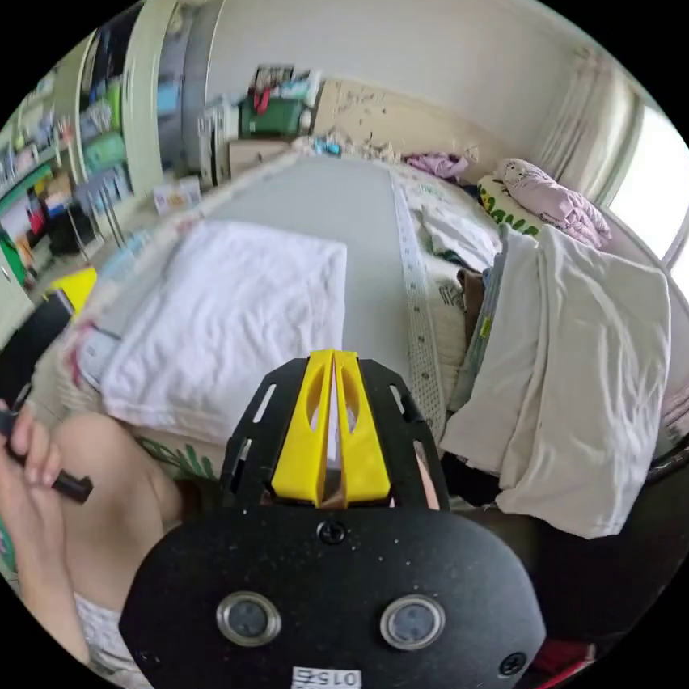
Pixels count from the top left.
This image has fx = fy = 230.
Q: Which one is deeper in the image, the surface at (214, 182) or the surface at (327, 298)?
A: surface at (214, 182)
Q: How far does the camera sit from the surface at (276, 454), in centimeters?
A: 6.5
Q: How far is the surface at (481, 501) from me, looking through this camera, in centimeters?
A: 24.6
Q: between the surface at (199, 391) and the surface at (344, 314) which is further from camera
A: surface at (344, 314)
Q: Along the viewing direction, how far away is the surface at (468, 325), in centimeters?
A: 40.6
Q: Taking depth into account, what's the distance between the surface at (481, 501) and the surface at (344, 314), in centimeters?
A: 34.5
